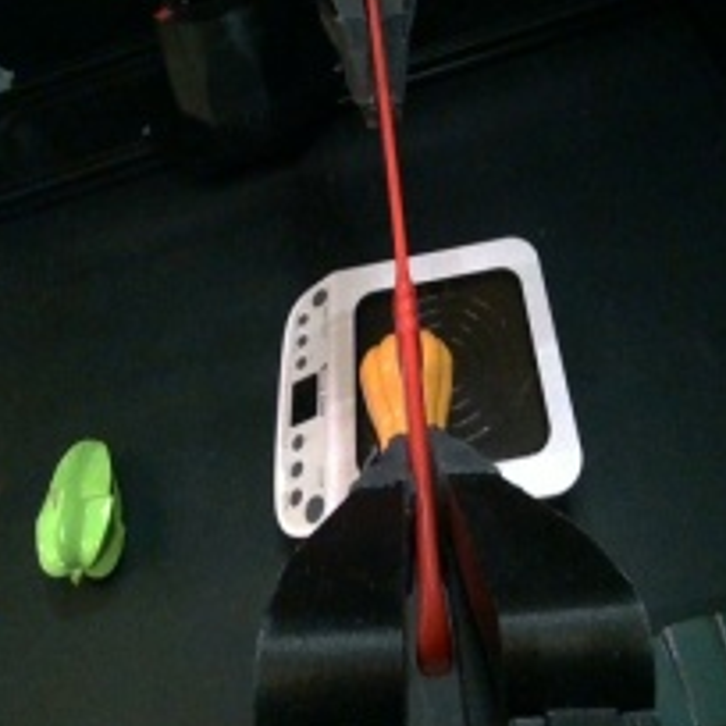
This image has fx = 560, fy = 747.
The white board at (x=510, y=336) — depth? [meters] 0.347 meters.
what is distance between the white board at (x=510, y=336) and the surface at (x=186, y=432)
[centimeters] 23.7 centimeters.
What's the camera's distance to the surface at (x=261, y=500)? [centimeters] 37.1 centimeters.
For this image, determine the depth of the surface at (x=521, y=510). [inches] 3.8 inches.
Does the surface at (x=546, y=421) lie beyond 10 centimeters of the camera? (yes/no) Yes.
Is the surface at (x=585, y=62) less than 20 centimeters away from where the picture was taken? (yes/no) No.
